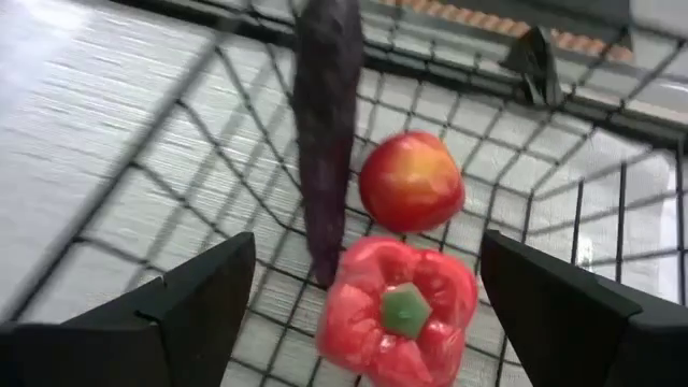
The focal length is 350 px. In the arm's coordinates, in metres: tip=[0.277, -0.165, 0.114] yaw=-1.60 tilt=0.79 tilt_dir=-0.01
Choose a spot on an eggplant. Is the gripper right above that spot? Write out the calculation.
Eggplant: pixel (324, 119)
Where the gripper would land: (368, 278)
Offset right in the picture ≈ -0.020 m
Offset up in the picture ≈ 0.081 m
Picture right, in the arm's axes = (cos(yaw), sin(yaw)) = (cos(-1.60), sin(-1.60)) = (-0.029, -1.000)
Picture up, in the arm's axes = (-sin(yaw), cos(yaw)) = (1.000, -0.029)
Move = offset right × picture right + offset up × picture up = -0.020 × (-0.029, -1.000) + 0.081 × (1.000, -0.029) = (0.082, 0.018) m
New position = tip + move = (0.277, -0.165) + (0.082, 0.018) = (0.359, -0.147) m
Distance to move = √(0.082² + 0.018²) = 0.084 m
Lined up (within 0.02 m)? 0.084 ≥ 0.02, so no
